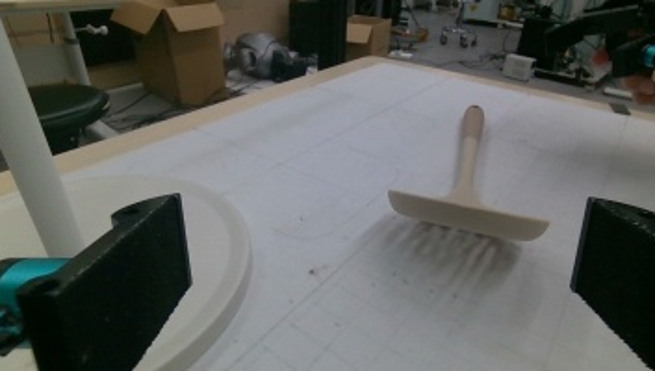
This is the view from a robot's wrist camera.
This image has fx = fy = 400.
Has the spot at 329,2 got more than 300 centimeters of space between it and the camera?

no

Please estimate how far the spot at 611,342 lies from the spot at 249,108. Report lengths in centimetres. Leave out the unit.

43.6

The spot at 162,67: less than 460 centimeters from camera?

yes

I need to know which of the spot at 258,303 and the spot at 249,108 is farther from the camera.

spot at 249,108

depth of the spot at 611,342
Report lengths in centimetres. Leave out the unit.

21.2

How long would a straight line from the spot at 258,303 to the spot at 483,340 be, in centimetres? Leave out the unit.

12.5

